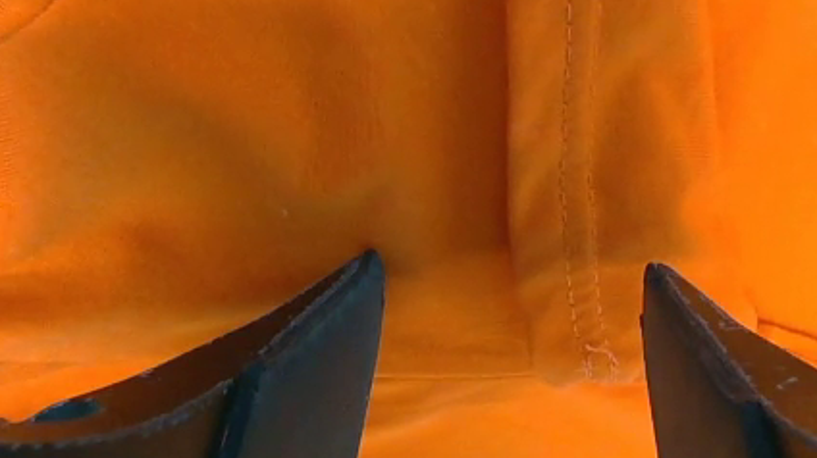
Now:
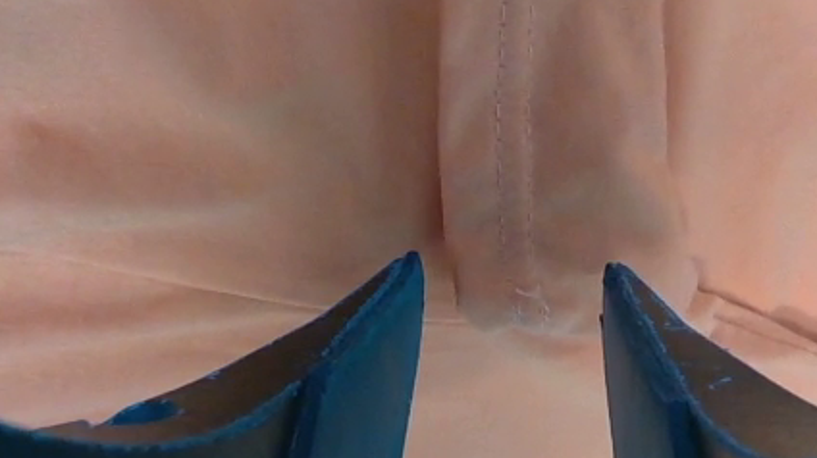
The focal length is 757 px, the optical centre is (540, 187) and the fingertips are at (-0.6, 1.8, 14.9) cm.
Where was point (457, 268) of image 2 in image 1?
[529, 328]
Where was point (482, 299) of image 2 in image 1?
[553, 356]
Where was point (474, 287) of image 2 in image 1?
[546, 345]
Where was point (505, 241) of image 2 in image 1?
[574, 299]
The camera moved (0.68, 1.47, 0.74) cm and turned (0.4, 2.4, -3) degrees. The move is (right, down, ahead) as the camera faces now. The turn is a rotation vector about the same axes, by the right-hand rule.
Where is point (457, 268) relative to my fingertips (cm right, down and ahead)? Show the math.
In image 1: (529, 328)
Lens distortion: small
Corrected for the turn = (529, 328) rotated by (-0.4, -2.4, 3) degrees = (490, 332)
Parallax in y = 332 - 268 = 64 px
Pixels from centre = 332 - 187 = 145 px
Depth = (focal length * move down - pixels from centre * move ahead) / parallax = (757 * 1.47 - 145 * 0.74) / 64 = (1112.79 - 107.3) / 64 = 1005.49 / 64 = 15.7 cm
Right of the camera = (x - centre x) * depth / focal length = (457 - 540) * 15.7 / 757 = -1.7 cm
Down from the camera = (y - centre y) * depth / focal length = (268 - 187) * 15.7 / 757 = 1.7 cm
From the fingertips = (right, down, depth) - fingertips = (-1.7, 1.7, 15.7) - (-0.6, 1.8, 14.9) = (-1.1, -0.1, 0.8) cm
If I closed now, would that point be between the fingertips? yes
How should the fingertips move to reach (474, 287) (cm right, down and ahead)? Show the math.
In image 1: (546, 345)
Lens distortion: small
Corrected for the turn = (546, 345) rotated by (-0.4, -2.4, 3) degrees = (506, 350)
Parallax in y = 350 - 287 = 63 px
Pixels from centre = 350 - 187 = 163 px
Depth = (focal length * move down - pixels from centre * move ahead) / parallax = (757 * 1.47 - 163 * 0.74) / 63 = (1112.79 - 120.62) / 63 = 992.17 / 63 = 15.7 cm
Right of the camera = (x - centre x) * depth / focal length = (474 - 540) * 15.7 / 757 = -1.4 cm
Down from the camera = (y - centre y) * depth / focal length = (287 - 187) * 15.7 / 757 = 2.1 cm
From the fingertips = (right, down, depth) - fingertips = (-1.4, 2.1, 15.7) - (-0.6, 1.8, 14.9) = (-0.8, 0.3, 0.8) cm
If I closed now, would that point be between the fingertips? yes
